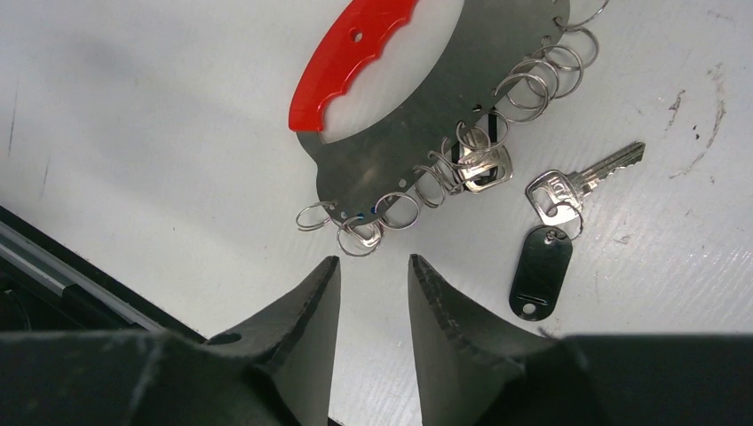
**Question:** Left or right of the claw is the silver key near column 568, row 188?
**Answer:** Right

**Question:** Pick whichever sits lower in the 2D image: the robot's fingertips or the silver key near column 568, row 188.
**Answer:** The robot's fingertips

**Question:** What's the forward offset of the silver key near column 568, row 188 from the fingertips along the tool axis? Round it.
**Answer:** 0.04 metres

